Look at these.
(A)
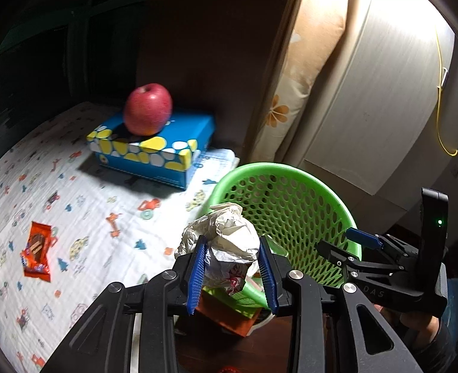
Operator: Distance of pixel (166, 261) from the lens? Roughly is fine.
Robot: 23 cm
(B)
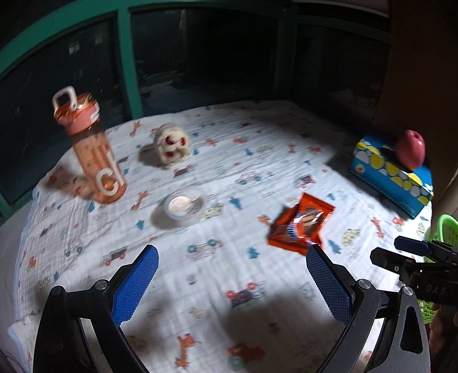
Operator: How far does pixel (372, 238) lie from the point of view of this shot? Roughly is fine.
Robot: 25 cm
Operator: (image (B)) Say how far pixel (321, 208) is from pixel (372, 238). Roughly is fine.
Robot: 12 cm
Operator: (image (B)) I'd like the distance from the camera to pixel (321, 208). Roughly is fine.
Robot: 27 cm
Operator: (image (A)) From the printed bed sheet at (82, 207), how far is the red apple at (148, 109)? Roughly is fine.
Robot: 22 cm
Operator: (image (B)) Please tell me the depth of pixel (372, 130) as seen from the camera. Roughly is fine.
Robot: 39 cm
